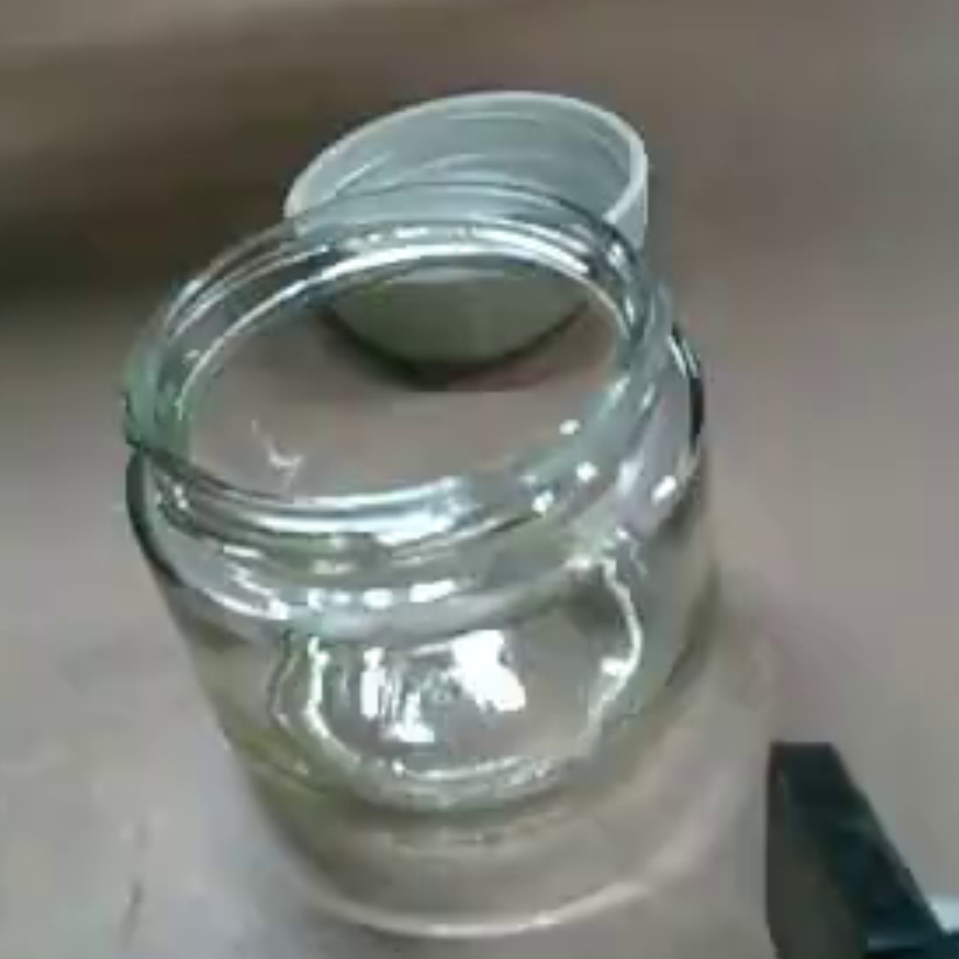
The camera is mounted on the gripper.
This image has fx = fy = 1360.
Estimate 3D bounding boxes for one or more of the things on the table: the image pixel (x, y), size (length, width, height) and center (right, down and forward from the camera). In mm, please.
1. clear glass jar: [404, 593]; [102, 89, 54]; [-7, -3, 228] mm

